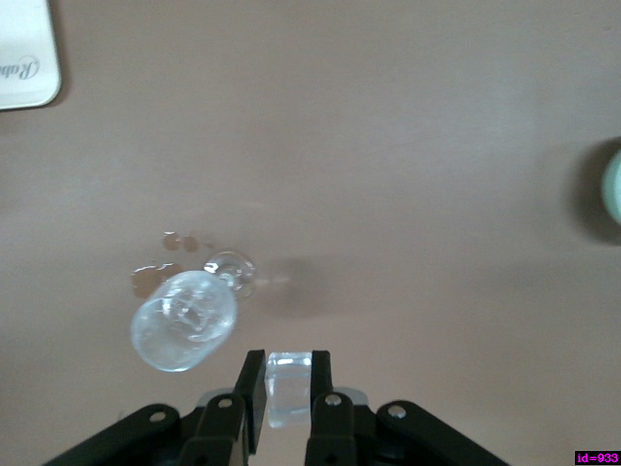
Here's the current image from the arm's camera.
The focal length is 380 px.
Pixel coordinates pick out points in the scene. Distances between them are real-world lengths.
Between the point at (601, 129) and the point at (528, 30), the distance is 15.0 centimetres.
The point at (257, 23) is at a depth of 45.1 centimetres.
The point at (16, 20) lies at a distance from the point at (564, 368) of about 82.3 centimetres.
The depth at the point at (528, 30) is 44.3 centimetres.
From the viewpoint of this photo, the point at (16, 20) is 45.5 centimetres away.
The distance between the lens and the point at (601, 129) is 45.4 centimetres.
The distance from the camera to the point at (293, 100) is 46.1 centimetres.
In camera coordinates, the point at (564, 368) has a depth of 49.6 centimetres.
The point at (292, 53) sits 45.4 centimetres from the camera.
